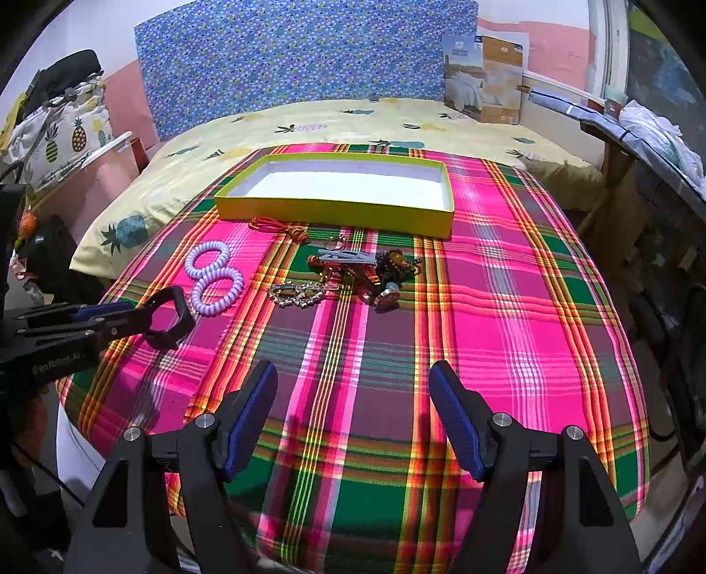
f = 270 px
Is the surface at (407, 519) less than 5 centimetres away from where the picture was taken? -> no
Estimate how far from the lens the surface at (373, 155) is. -> The surface at (373, 155) sits about 35.8 centimetres away.
depth of the surface at (182, 346) -> Estimated at 18.8 centimetres.
Estimate, in the real 3D scene, the distance from the surface at (396, 263) to the surface at (182, 346). -> Around 18.8 centimetres, point to point.
Guess how far the surface at (341, 409) is from the lens. -> 15.7 centimetres from the camera.
Say which is more distant from the camera: the surface at (396, 263) or the surface at (236, 458). -> It's the surface at (396, 263).
Is the surface at (477, 315) nearer than 30 centimetres to the camera or not? -> yes
In three-dimensional space, how far apart are the surface at (477, 315) and the surface at (407, 519)? -> It comes to 16.0 centimetres.
